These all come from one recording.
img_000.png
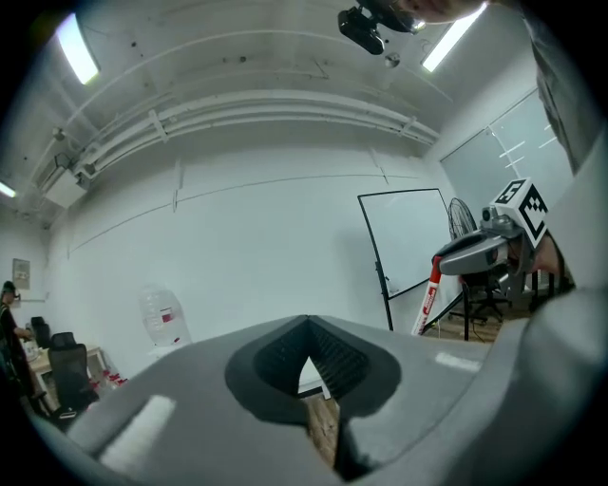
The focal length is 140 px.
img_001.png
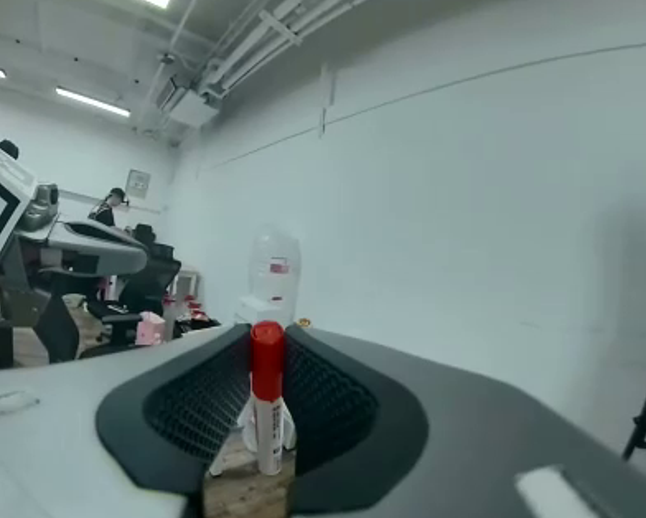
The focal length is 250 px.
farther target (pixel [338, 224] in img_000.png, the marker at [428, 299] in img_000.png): pixel [338, 224] in img_000.png
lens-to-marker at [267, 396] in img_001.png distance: 0.13 m
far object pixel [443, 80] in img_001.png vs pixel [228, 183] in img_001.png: pixel [228, 183] in img_001.png
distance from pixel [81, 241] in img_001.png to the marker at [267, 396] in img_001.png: 0.20 m
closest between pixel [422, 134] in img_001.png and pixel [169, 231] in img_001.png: pixel [422, 134] in img_001.png
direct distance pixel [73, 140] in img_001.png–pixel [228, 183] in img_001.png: 3.55 m
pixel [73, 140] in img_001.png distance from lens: 2.74 m
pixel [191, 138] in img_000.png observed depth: 1.30 m
